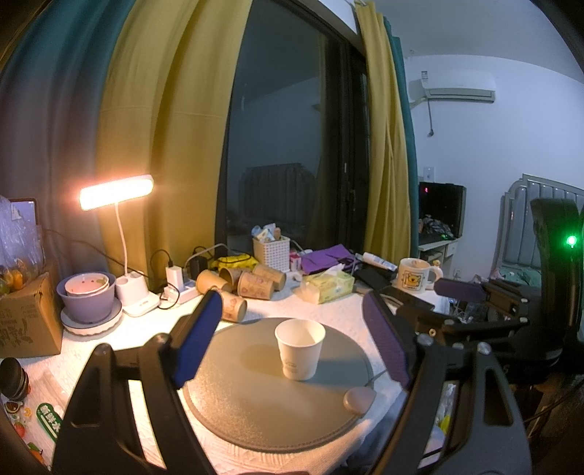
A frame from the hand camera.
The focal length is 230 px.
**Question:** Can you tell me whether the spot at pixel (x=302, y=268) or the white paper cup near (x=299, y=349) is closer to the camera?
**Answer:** white paper cup near (x=299, y=349)

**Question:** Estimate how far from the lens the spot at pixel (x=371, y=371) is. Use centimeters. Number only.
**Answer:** 30.5

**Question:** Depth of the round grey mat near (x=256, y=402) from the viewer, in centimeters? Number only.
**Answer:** 24.6

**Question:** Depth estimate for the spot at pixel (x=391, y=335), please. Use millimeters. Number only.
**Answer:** 87

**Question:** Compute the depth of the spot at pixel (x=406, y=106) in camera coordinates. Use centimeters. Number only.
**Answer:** 113.0

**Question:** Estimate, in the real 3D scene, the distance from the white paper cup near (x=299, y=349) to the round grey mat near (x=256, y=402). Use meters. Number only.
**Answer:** 0.104

